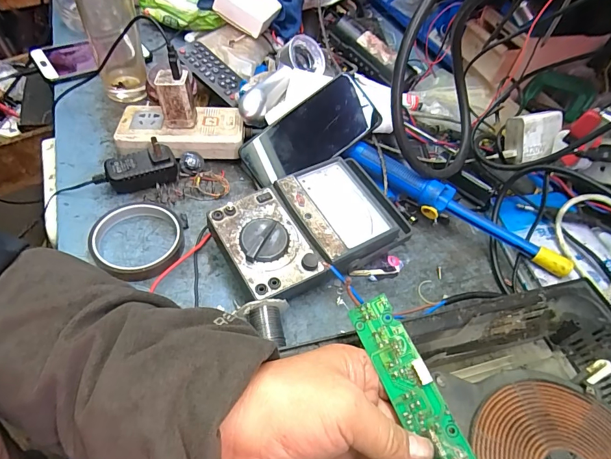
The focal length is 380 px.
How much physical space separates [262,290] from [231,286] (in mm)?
54

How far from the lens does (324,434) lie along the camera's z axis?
0.663 ft

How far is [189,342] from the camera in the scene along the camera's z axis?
223 millimetres

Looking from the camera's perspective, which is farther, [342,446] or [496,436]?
[496,436]

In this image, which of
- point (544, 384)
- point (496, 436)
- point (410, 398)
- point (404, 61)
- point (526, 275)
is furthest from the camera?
point (526, 275)

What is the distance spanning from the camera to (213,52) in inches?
21.56

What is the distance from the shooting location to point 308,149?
0.454m

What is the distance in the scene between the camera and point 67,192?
422mm

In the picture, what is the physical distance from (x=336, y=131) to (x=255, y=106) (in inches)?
3.99

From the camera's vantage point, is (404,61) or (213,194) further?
(213,194)

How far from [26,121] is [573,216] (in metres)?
0.810

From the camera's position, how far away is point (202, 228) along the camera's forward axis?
415mm

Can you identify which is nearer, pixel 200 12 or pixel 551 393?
pixel 551 393

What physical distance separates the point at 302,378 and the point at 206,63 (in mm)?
457

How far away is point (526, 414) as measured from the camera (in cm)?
28.3

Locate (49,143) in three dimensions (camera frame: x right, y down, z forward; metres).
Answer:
(-0.340, -0.114, 0.507)

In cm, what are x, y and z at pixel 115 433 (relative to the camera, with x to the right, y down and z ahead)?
(-10.3, 11.1, 20.7)

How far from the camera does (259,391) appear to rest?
21.1 centimetres

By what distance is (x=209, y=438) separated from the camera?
187mm

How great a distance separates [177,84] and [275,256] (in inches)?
8.76

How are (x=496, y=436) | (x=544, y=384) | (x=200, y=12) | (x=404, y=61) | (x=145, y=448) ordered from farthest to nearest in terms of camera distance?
1. (x=200, y=12)
2. (x=404, y=61)
3. (x=544, y=384)
4. (x=496, y=436)
5. (x=145, y=448)

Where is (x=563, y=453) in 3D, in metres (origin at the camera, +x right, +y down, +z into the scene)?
(0.181, 0.157, 0.268)

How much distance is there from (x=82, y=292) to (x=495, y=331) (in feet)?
1.134
